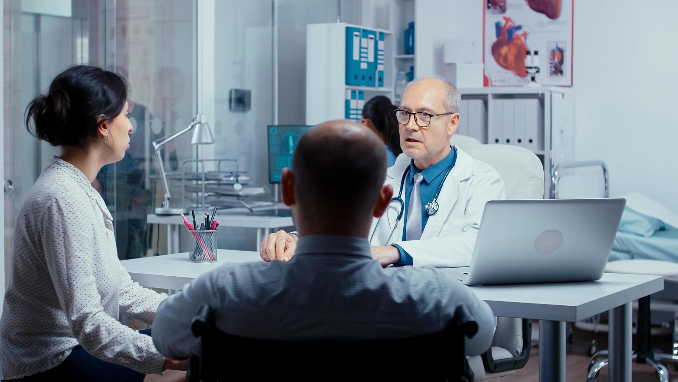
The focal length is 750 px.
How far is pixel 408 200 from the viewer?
2271mm

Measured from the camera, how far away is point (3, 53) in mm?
3254

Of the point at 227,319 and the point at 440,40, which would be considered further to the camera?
the point at 440,40

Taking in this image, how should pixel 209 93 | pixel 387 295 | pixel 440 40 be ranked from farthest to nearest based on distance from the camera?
pixel 440 40 → pixel 209 93 → pixel 387 295

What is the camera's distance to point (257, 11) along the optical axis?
5293mm

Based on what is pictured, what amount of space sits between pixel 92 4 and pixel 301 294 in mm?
3363

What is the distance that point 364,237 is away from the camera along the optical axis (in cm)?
103

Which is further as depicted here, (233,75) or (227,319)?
(233,75)

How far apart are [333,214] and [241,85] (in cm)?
427

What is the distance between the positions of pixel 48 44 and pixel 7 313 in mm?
2327

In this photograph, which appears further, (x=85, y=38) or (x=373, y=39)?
(x=373, y=39)

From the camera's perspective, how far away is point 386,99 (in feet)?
12.8

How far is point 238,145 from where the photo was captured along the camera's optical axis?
5160mm

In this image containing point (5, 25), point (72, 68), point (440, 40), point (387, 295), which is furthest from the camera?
point (440, 40)

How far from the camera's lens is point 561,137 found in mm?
5172

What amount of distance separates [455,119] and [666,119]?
356cm

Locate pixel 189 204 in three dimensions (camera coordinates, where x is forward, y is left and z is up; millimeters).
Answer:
(4418, 874, -81)

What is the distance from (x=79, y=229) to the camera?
157 centimetres

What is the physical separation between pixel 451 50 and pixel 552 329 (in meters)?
4.20

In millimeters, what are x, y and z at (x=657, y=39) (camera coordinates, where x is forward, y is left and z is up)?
(5355, -2260, 1071)

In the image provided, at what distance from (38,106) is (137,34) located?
261cm

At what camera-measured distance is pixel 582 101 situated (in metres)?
5.65

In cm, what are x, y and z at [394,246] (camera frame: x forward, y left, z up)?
(188, -14, -14)
